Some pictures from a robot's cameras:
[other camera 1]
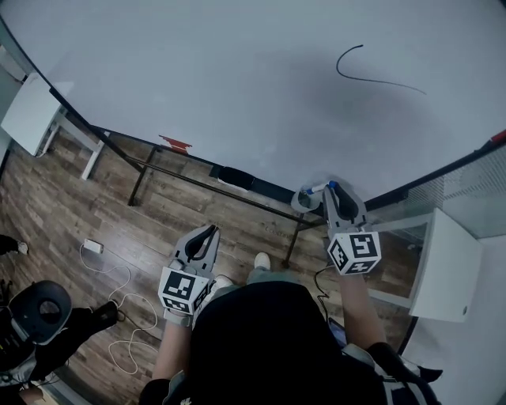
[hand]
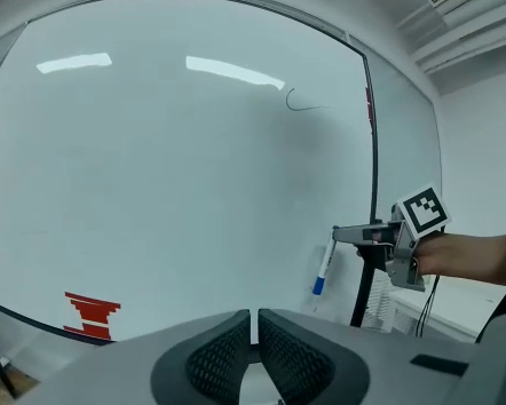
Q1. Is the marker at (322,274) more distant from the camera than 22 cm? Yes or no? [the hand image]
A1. Yes.

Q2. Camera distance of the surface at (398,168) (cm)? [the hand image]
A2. 83.3

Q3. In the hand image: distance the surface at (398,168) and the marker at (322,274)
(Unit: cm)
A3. 93.0

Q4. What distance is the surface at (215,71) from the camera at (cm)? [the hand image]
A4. 32.4

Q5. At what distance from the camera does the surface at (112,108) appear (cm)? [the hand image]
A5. 26.4

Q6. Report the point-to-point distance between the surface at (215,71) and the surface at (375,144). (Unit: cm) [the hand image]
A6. 45.0

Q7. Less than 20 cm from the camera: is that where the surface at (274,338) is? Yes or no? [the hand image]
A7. Yes.

